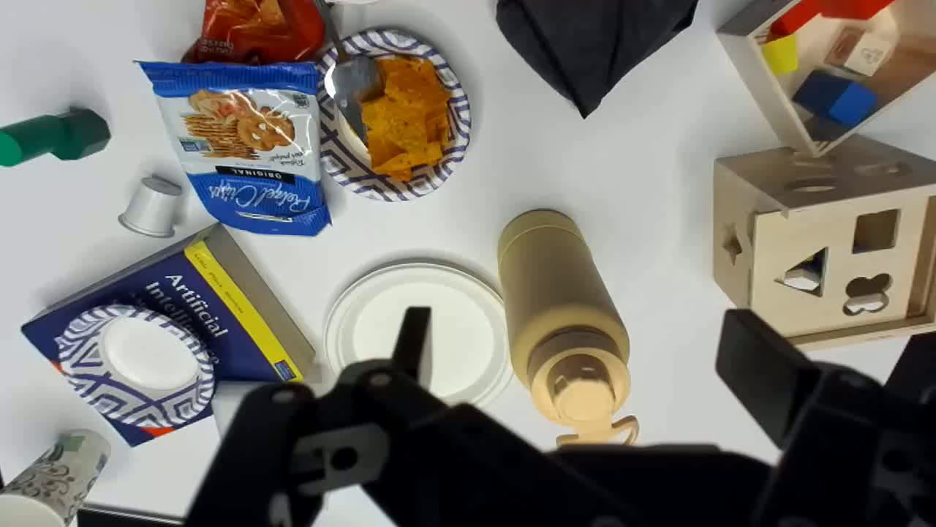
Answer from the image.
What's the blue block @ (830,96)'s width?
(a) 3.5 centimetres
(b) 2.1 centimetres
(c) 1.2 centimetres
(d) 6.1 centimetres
(a)
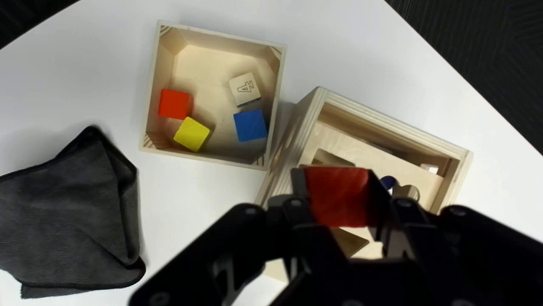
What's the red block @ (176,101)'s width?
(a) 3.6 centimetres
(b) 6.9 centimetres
(a)
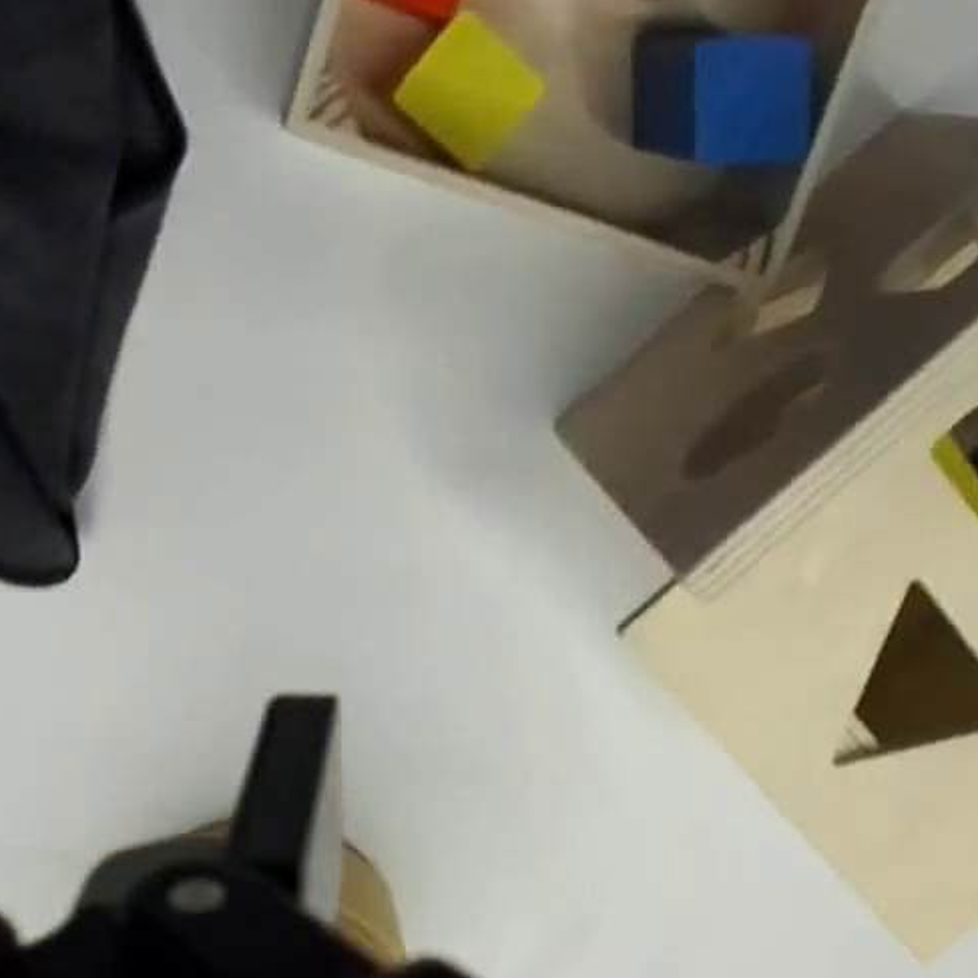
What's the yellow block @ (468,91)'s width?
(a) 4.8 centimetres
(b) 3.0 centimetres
(b)
